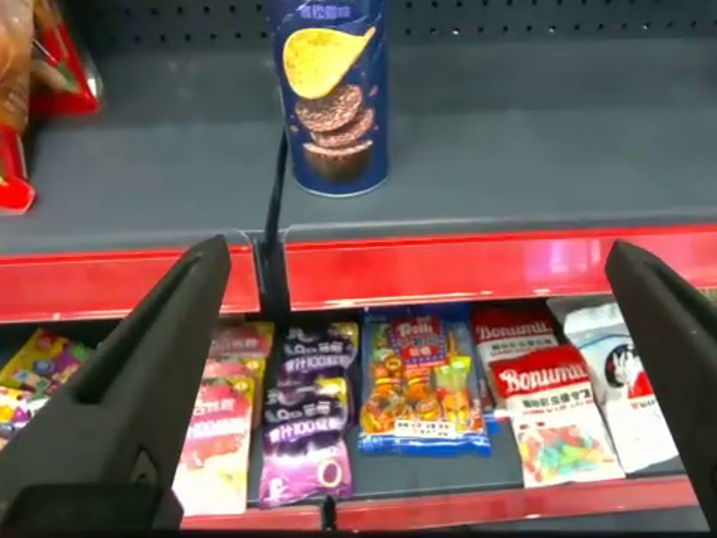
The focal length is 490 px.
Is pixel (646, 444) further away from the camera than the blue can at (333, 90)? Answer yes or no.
yes

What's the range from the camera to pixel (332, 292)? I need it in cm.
approximately 28.5 cm

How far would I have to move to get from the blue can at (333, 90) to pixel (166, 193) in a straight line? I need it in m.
approximately 0.135 m

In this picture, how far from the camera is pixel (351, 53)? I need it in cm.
approximately 24.8 cm

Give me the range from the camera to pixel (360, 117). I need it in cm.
approximately 27.2 cm

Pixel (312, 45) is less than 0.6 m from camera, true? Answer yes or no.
yes

